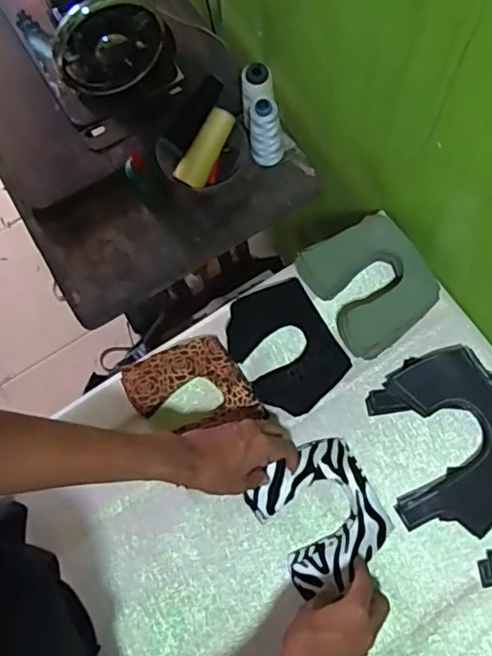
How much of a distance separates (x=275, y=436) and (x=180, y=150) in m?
0.40

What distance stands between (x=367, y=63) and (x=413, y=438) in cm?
43.9

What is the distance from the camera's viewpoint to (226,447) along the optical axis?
59.8 cm

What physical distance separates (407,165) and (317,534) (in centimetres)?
44.2

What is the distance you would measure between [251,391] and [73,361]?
0.93 metres

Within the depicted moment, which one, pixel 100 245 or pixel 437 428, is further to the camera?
pixel 100 245

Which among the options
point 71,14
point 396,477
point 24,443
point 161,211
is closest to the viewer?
point 24,443

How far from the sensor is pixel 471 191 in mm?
556

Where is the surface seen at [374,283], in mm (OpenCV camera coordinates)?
(171, -63, 751)

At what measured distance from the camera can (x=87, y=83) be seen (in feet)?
2.38

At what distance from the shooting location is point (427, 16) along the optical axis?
1.532ft

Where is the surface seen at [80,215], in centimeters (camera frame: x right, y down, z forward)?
(-22.9, -16.2, 81.0)

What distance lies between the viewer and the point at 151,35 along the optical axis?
70.3cm

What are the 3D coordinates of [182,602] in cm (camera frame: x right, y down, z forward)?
(-6.8, 30.0, 68.0)

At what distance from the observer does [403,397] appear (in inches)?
27.86

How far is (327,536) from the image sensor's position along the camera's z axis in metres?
0.68

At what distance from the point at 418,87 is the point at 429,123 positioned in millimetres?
40

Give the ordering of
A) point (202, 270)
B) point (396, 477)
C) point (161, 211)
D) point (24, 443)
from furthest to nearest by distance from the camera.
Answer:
point (202, 270)
point (161, 211)
point (396, 477)
point (24, 443)

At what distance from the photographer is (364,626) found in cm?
55.7

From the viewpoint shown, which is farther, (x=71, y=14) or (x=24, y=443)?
(x=71, y=14)

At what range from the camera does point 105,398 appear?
0.73 m

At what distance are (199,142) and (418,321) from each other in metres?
0.38

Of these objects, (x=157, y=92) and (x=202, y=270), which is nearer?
(x=157, y=92)
